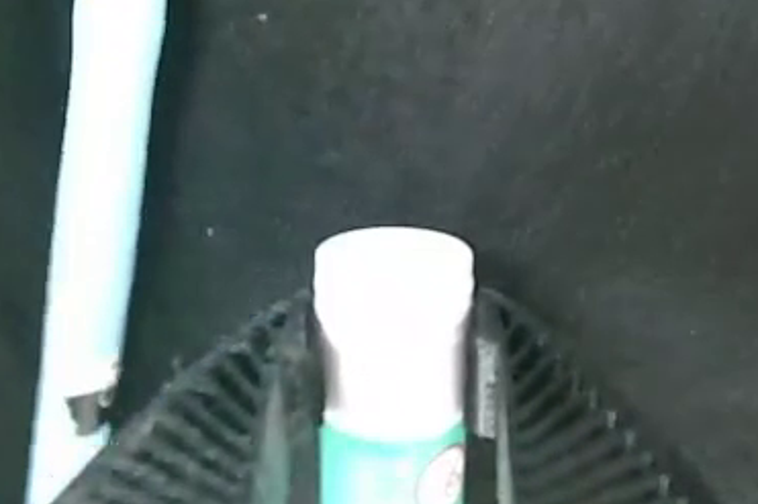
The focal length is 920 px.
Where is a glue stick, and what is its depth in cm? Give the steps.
Position in the image: (393, 286)
Endpoints: (321, 466), (462, 466)
Span in the image = 462 - 321 = 141 px
Real span ≈ 1.9 cm
Distance = focal length · real span / span in the image = 920 · 1.9 / 141 = 12.4 cm
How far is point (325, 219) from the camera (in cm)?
13.9
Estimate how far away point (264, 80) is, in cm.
13.2
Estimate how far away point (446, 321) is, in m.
0.123
